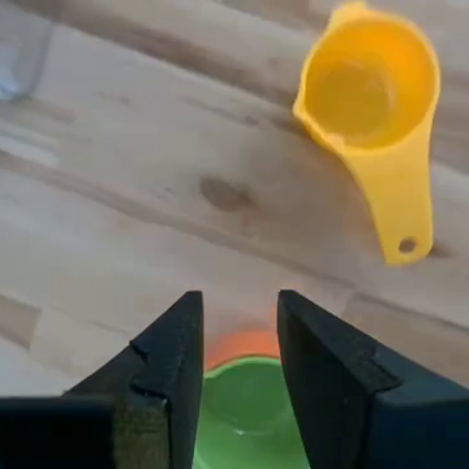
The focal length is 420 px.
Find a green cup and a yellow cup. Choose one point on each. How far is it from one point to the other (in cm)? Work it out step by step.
Green cup: pixel (246, 429), depth ≈ 25.8 cm
Yellow cup: pixel (369, 91), depth ≈ 25.7 cm
Offset in the image plane ≈ 22.0 cm
Depth offset = 25.8 − 25.7 = 0.1 cm
Total distance = √(offset in the image plane² + depth offset²) = √(22.0² + 0.1²) = 22.0 cm
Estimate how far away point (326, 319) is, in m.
0.087
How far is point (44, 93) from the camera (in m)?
0.271
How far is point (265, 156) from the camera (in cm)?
26.7
